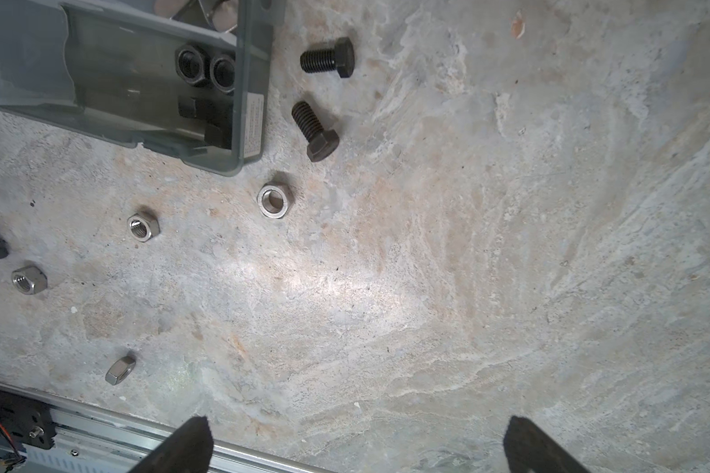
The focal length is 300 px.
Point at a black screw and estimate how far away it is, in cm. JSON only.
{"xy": [336, 59], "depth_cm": 18.2}
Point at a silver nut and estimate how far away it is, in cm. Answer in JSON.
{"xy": [28, 278], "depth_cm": 28.9}
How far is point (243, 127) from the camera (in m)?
0.178
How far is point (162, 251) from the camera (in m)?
0.270
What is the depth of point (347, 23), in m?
0.189
